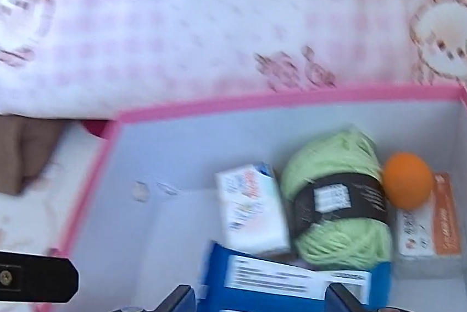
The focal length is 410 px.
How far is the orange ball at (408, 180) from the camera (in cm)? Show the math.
Actual span ≈ 4.4 cm
Edges: (408, 152), (408, 211)
Span in pixels = 211 - 152 = 59 px
Depth = focal length · actual span / span in pixels = 410 · 4.4 / 59 = 30.6 cm
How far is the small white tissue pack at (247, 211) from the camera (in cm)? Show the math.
Actual span ≈ 4.7 cm
Edges: (220, 214), (282, 208)
Span in pixels = √((282 - 220)² + (214 - 208)²) = 62 px
Depth = focal length · actual span / span in pixels = 410 · 4.7 / 62 = 31.1 cm
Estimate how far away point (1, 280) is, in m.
0.11
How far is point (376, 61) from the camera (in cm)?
36.5
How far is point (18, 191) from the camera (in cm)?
44.1
